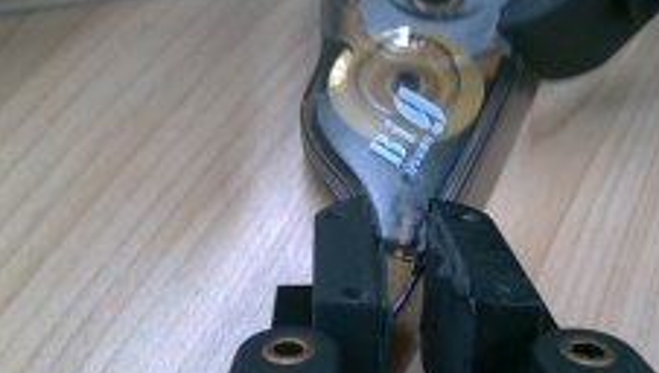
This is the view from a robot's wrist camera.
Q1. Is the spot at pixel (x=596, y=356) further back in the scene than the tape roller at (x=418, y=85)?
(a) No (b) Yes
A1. a

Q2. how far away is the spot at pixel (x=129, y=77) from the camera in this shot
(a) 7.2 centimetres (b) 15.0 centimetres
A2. b

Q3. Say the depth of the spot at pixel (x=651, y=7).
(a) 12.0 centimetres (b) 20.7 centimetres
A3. a

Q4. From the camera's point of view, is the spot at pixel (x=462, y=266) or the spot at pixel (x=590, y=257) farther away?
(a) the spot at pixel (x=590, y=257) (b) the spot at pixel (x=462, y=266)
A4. a

